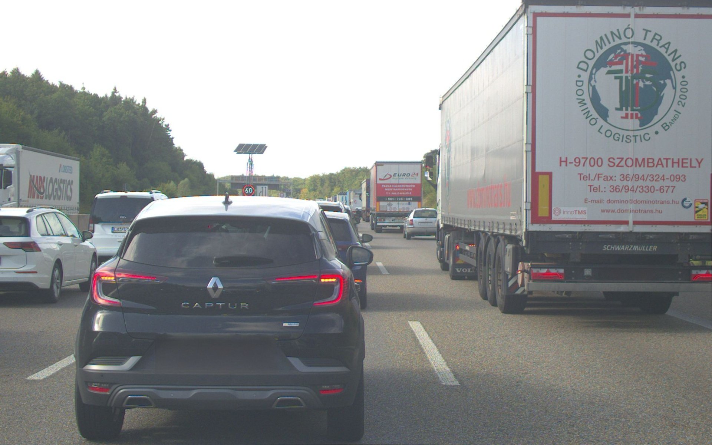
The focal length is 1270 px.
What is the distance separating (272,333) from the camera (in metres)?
7.17

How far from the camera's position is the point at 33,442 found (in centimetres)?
804

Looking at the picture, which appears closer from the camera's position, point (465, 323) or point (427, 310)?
point (465, 323)

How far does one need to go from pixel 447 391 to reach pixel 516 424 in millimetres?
1655

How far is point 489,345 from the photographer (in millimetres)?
14081

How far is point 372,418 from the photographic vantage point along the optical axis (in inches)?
360

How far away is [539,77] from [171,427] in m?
8.10

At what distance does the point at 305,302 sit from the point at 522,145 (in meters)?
8.11

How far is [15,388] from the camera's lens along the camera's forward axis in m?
10.4

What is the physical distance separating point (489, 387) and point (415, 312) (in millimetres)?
7651

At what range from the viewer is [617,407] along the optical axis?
9770mm

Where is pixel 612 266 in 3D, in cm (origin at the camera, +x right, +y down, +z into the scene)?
(330, 62, 1618)

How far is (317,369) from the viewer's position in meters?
7.30

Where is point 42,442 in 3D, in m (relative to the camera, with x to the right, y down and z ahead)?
(-1.96, 1.41, 8.01)

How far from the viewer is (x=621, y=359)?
12.7 meters

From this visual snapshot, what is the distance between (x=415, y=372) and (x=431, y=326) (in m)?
4.44

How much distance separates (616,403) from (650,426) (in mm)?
1071

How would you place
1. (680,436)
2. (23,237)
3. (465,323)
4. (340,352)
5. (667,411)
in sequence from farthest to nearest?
(23,237) > (465,323) > (667,411) > (680,436) > (340,352)

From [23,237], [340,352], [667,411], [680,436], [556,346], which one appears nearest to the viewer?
[340,352]

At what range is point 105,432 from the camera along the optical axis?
756 centimetres

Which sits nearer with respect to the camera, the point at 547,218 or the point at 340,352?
the point at 340,352

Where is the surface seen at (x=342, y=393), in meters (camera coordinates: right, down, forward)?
(-0.07, 1.00, 7.30)

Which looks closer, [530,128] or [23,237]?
[530,128]
